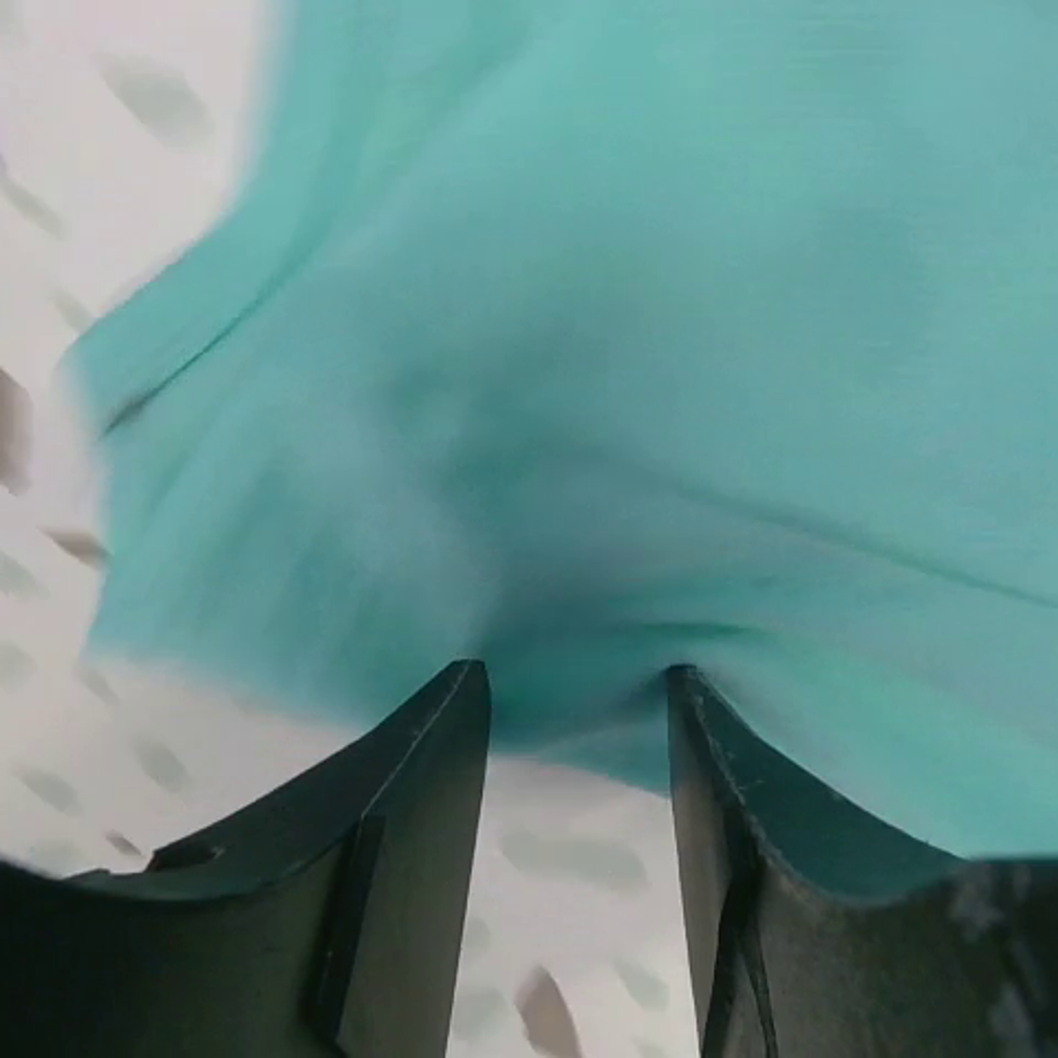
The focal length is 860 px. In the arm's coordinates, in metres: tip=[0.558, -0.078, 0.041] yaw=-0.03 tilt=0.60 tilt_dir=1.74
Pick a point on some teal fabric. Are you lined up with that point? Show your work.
Teal fabric: at (840, 353)
Going straight down, the gripper lands at: (592, 636)
Error right in the image: about 0.043 m
Error up in the image: about 0.054 m
Image right, in the arm's axes = (cos(yaw), sin(yaw)) = (cos(-0.03), sin(-0.03)) = (1.000, -0.030)
Image up, in the arm's axes = (-sin(yaw), cos(yaw)) = (0.030, 1.000)
Move = error right * image right + error up * image up = 0.043 * (1.000, -0.030) + 0.054 * (0.030, 1.000) = (0.045, 0.053) m
Target = tip + move = (0.558, -0.078) + (0.045, 0.053) = (0.603, -0.025) m
Distance to move = sqrt(0.045^2 + 0.053^2) = 0.070 m
Lined up (within 0.02 m)? 0.070 >= 0.02, so no
